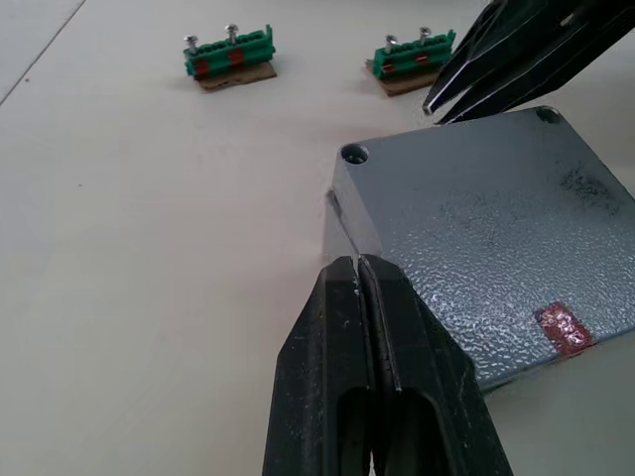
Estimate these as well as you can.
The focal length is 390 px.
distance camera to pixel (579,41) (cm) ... 11.6
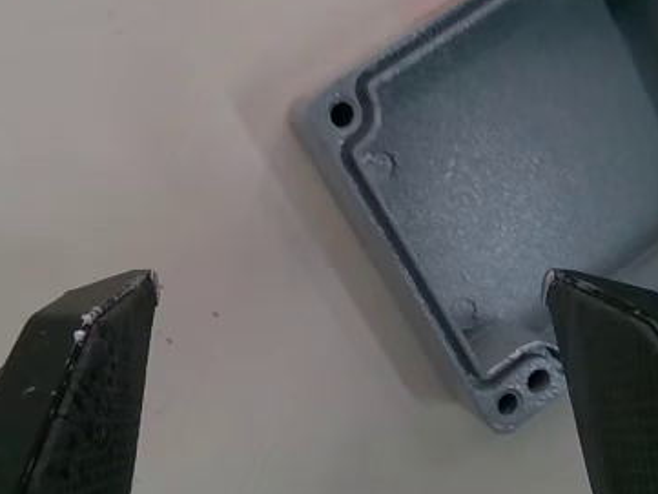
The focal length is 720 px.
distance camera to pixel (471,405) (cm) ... 14.2
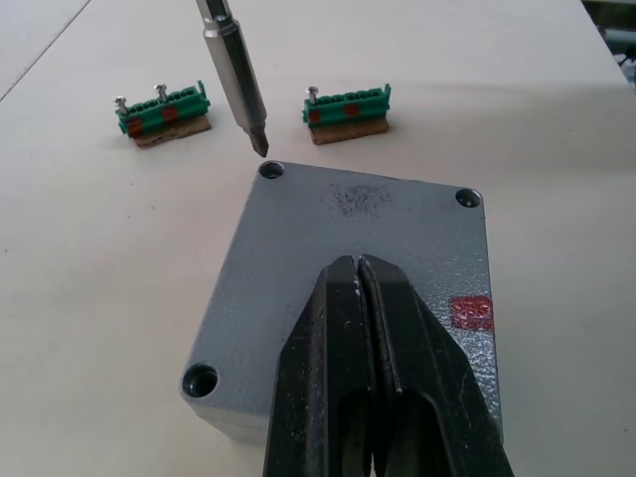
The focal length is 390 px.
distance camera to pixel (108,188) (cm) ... 19.7
